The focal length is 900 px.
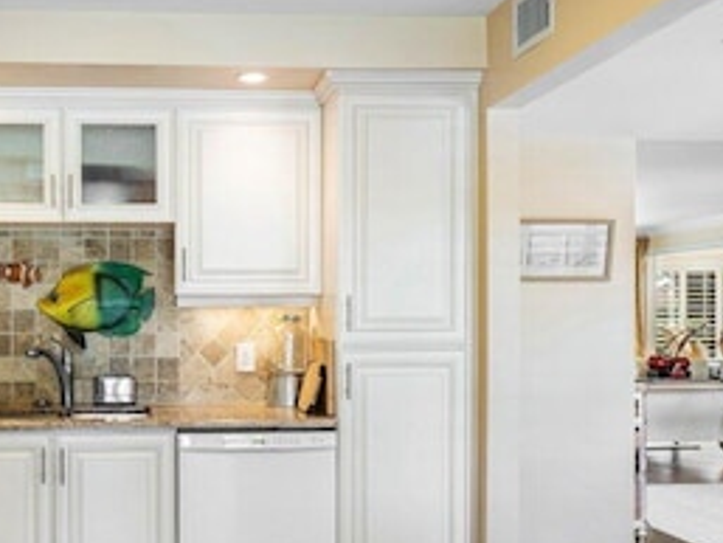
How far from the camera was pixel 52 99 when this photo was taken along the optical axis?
355cm

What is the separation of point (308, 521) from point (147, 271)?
1.30 m

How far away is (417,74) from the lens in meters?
3.57

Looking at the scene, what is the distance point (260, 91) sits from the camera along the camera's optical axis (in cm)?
371

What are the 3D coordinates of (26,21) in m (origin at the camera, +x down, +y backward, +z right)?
(-0.92, -3.23, -1.24)

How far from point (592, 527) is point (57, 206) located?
3027mm

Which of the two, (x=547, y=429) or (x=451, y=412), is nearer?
(x=451, y=412)

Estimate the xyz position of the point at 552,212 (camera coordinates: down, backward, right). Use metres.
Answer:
(-0.28, -4.78, 0.92)

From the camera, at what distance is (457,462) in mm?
3548

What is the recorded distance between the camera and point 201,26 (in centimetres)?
336

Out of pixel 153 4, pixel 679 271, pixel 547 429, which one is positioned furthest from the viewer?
pixel 679 271

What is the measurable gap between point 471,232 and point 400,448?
2.89ft

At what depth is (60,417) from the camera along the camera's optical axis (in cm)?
336

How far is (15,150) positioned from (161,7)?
866 mm

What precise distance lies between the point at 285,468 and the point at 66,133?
162cm

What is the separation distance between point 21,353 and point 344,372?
1434 mm

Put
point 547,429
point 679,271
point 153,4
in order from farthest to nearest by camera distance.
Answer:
1. point 679,271
2. point 547,429
3. point 153,4

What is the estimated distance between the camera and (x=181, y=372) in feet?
12.7

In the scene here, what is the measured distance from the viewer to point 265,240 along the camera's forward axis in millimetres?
3695

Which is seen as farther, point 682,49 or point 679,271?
point 679,271

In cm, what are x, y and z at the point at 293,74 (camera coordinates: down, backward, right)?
(-75, -353, -28)

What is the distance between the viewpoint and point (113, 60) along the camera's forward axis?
328 centimetres
